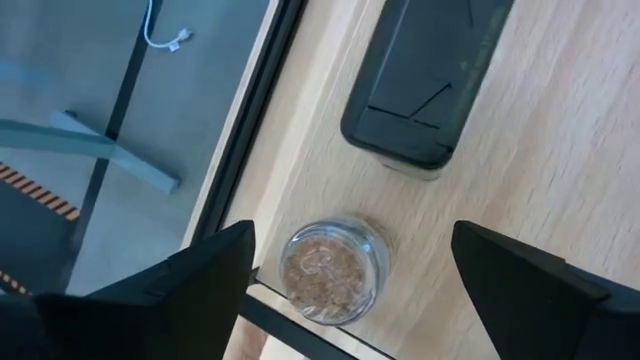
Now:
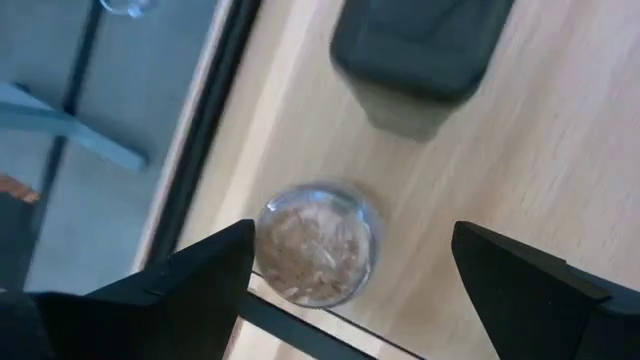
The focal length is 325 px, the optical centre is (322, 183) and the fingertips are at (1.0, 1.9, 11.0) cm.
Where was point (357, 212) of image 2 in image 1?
[365, 245]
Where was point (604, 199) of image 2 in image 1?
[594, 233]
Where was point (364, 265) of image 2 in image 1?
[370, 290]
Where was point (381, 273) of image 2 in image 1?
[391, 298]
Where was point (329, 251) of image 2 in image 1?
[340, 278]
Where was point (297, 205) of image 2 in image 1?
[316, 238]
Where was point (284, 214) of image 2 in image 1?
[306, 246]
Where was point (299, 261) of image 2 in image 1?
[316, 285]
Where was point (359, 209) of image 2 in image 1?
[367, 243]
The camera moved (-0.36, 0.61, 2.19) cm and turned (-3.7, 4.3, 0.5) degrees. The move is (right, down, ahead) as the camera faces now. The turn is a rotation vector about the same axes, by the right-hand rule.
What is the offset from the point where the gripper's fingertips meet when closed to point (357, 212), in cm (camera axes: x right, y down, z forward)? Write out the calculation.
In image 1: (365, 245)
Lens distortion: small
With the camera's turn undone = (365, 245) rotated by (3.7, -4.3, -0.5) degrees = (341, 223)
Parallax in x = 341 - 357 = -16 px
Pixels from centre = 341 - 322 = 19 px
Depth = (focal length × move right - pixels from centre × move ahead) / parallax = (325 × (-0.36) - 19 × 2.19) / (-16) = (-117 - 41.61) / (-16) = -158.61 / (-16) = 9.9 cm
Right of the camera = (x - centre x) × depth / focal length = (357 - 322) × 9.9 / 325 = 1.1 cm
Down from the camera = (y - centre y) × depth / focal length = (212 - 183) × 9.9 / 325 = 0.9 cm
Offset = (right, down, depth) - fingertips = (1.1, 0.9, 9.9) - (1.0, 1.9, 11.0) = (0.1, -1.0, -1.1) cm
Between the fingers? maybe
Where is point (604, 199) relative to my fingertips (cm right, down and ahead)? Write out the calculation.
In image 1: (594, 233)
Lens distortion: small
With the camera's turn undone = (594, 233) rotated by (3.7, -4.3, -0.5) degrees = (553, 207)
Parallax in x = 553 - 604 = -51 px
Pixels from centre = 553 - 322 = 231 px
Depth = (focal length × move right - pixels from centre × move ahead) / parallax = (325 × (-0.36) - 231 × 2.19) / (-51) = (-117 - 505.89) / (-51) = -622.89 / (-51) = 12.2 cm
Right of the camera = (x - centre x) × depth / focal length = (604 - 322) × 12.2 / 325 = 10.6 cm
Down from the camera = (y - centre y) × depth / focal length = (199 - 183) × 12.2 / 325 = 0.6 cm
Offset = (right, down, depth) - fingertips = (10.6, 0.6, 12.2) - (1.0, 1.9, 11.0) = (9.6, -1.3, 1.2) cm
Between the fingers? no
